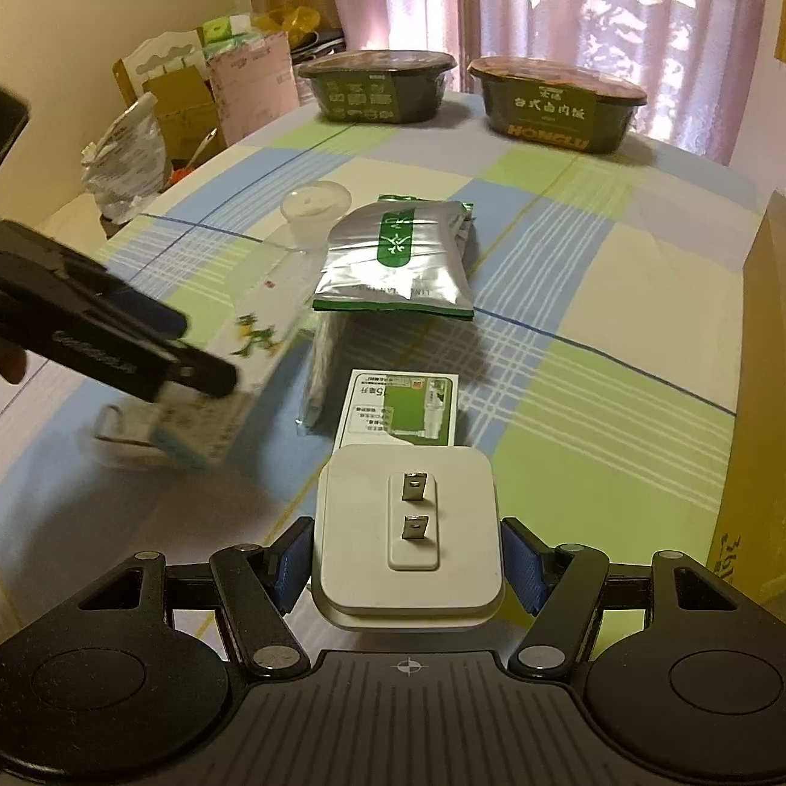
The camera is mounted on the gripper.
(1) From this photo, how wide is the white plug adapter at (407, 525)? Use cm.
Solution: 5.1
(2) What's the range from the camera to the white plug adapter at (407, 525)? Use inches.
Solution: 4.6
